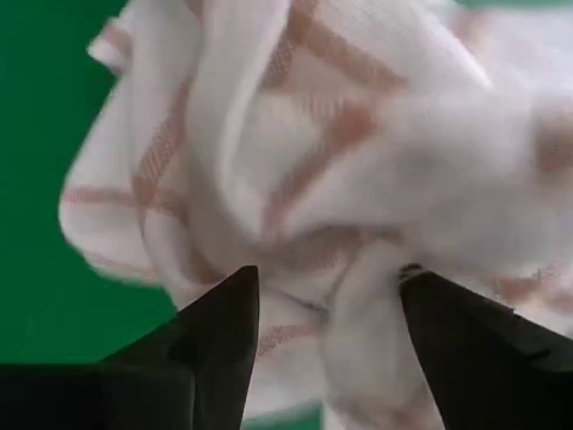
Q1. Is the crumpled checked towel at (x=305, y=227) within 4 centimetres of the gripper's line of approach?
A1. yep

